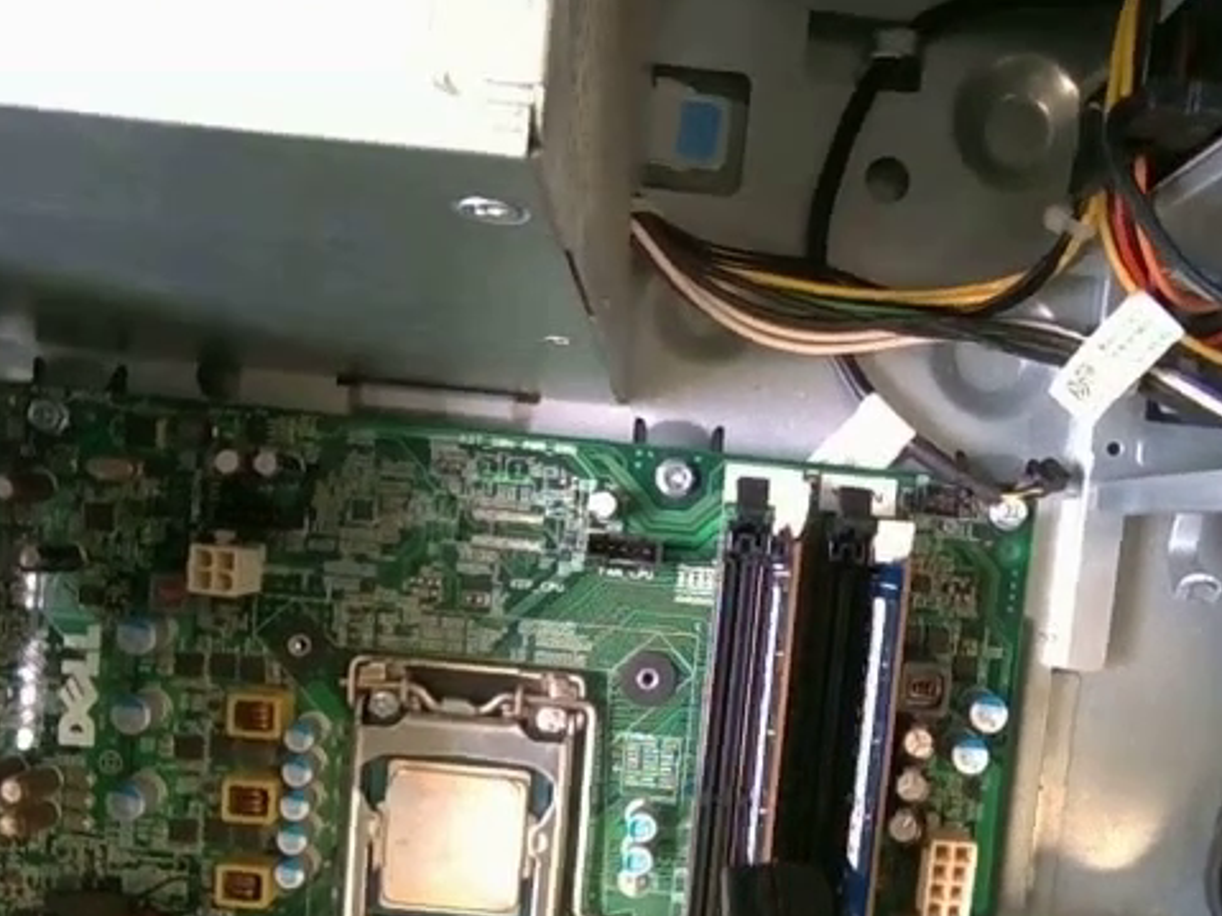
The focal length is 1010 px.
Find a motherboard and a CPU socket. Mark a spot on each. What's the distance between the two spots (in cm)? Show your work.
Motherboard: pixel (338, 720), depth ≈ 21.5 cm
CPU socket: pixel (473, 792), depth ≈ 21.4 cm
Offset in the image plane ≈ 3.3 cm
Depth offset = 21.5 − 21.4 = 0.1 cm
Total distance = √(offset in the image plane² + depth offset²) = √(3.3² + 0.1²) = 3.3 cm
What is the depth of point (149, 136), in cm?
7.4
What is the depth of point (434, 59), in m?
0.071
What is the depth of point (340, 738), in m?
0.215
